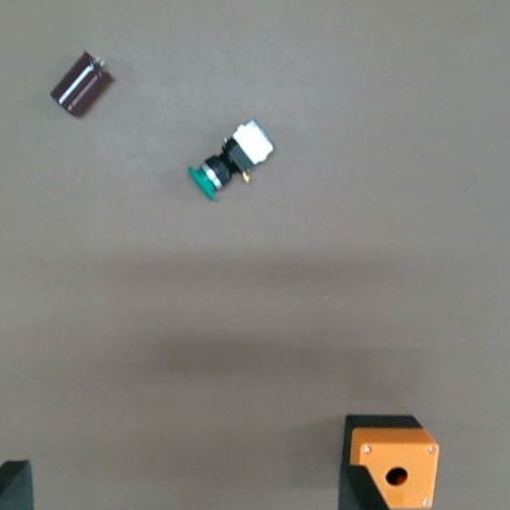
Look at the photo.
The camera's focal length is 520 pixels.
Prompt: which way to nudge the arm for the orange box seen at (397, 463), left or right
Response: right

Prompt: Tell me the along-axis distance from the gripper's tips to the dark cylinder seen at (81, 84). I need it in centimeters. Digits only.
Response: 33.0

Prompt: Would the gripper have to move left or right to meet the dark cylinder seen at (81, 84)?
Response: left

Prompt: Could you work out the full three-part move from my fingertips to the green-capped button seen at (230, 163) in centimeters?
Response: right 1.9, up 13.4, forward 33.9

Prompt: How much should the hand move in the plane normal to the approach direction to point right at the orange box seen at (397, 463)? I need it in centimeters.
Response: right 18.5, down 15.6

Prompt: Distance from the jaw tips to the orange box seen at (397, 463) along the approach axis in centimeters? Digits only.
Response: 33.3

